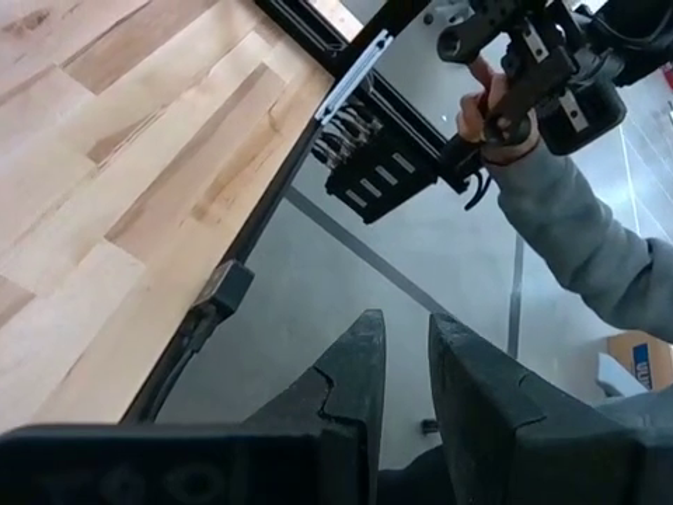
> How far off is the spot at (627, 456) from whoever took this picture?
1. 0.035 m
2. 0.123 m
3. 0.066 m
1.
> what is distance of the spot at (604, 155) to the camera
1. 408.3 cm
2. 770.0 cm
1.
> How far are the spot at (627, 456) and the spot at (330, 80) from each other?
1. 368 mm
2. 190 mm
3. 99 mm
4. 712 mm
4.
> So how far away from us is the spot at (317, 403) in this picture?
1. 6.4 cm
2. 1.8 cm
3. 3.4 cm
1.
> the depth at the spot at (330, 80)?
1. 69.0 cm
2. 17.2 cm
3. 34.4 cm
1.
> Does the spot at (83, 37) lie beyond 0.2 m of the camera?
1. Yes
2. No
1.
